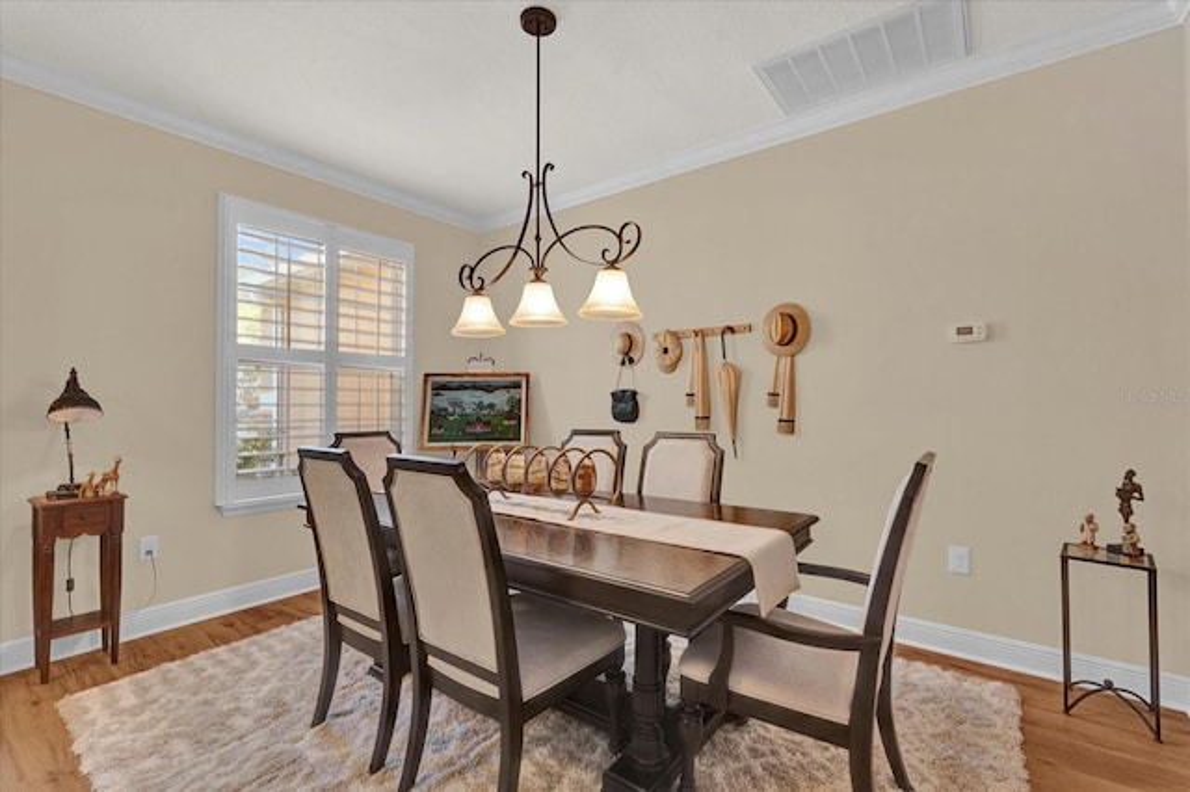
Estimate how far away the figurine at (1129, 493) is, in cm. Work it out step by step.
Opposite edges: (1132, 468), (1126, 524)
Real size ≈ 21.1 cm
Size in the image = √((1132 − 1126)² + (524 − 468)²) = 56 px
Focal length ≈ 570 px
Distance from the camera = focal length × real size ÷ size in the image = 570 × 21.1 ÷ 56 = 214.8 cm
